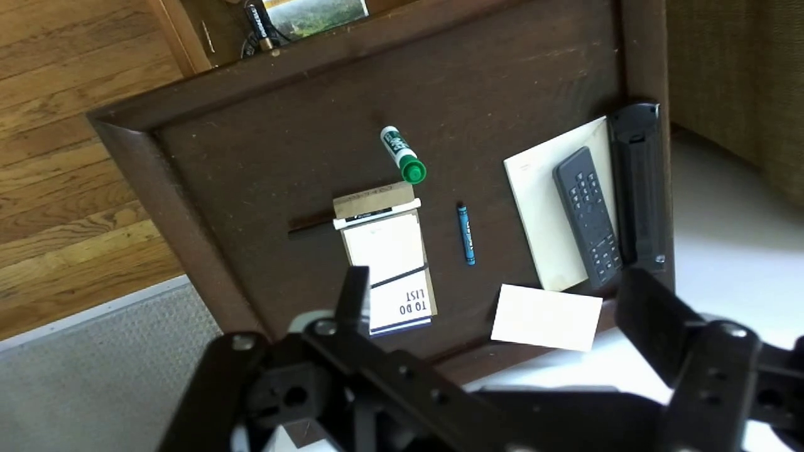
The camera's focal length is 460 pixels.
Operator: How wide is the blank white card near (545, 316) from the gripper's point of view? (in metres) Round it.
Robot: 0.07
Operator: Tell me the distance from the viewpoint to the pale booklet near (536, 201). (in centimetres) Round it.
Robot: 50
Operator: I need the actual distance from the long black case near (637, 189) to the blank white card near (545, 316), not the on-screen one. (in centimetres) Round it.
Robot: 19
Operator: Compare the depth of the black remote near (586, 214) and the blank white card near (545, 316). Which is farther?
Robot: blank white card
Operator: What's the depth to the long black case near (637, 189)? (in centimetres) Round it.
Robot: 48
